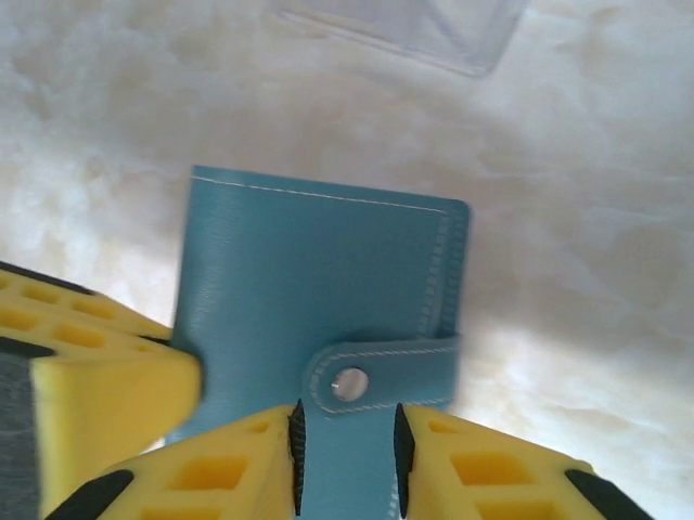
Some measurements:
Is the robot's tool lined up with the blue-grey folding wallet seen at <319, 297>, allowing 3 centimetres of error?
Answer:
yep
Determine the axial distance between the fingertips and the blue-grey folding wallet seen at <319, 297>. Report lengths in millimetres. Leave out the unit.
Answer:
27
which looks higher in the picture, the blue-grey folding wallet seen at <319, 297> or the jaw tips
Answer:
the blue-grey folding wallet seen at <319, 297>
